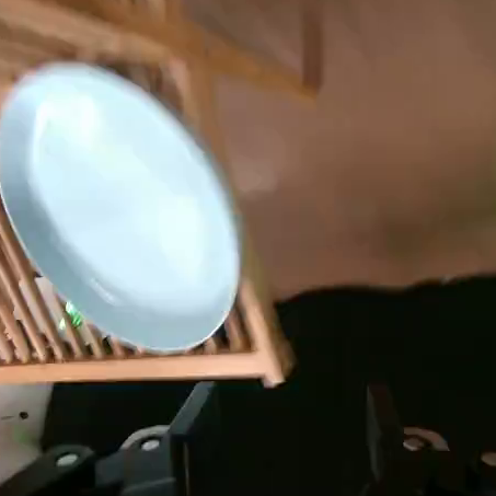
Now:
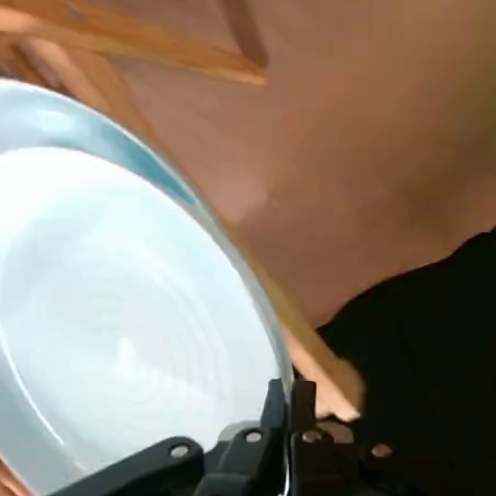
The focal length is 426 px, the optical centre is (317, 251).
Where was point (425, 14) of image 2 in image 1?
[455, 105]
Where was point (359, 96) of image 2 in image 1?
[381, 141]
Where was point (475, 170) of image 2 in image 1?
[451, 231]
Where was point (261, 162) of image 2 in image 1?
[283, 157]
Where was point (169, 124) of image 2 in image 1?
[224, 101]
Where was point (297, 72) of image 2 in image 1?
[340, 105]
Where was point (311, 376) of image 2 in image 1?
[259, 341]
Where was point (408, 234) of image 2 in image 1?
[378, 258]
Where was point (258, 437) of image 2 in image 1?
on the gripper
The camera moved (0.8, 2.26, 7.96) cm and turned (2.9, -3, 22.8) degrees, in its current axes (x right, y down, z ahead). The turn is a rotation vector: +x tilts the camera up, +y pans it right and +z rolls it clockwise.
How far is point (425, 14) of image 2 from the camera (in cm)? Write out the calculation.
Match in image 1: (455, 105)
Lens distortion: small
With the camera's turn undone = (455, 105) rotated by (-2.9, 3, -22.8) degrees = (413, 80)
Disparity in y = 80 - 14 = 66 px
Pixels from centre = 80 - 251 = -171 px
Depth = (focal length × move down - pixels from centre × move ahead) / disparity = (426 × 2.26 - (-171) × 7.96) / 66 = (962.76 - (-1361.16)) / 66 = 2323.92 / 66 = 35.2 cm
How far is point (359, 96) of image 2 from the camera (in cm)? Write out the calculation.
Match in image 1: (381, 141)
Lens distortion: small
With the camera's turn undone = (381, 141) rotated by (-2.9, 3, -22.8) degrees = (359, 142)
Disparity in y = 142 - 96 = 46 px
Pixels from centre = 142 - 251 = -109 px
Depth = (focal length × move down - pixels from centre × move ahead) / disparity = (426 × 2.26 - (-109) × 7.96) / 46 = (962.76 - (-867.64)) / 46 = 1830.4 / 46 = 39.8 cm
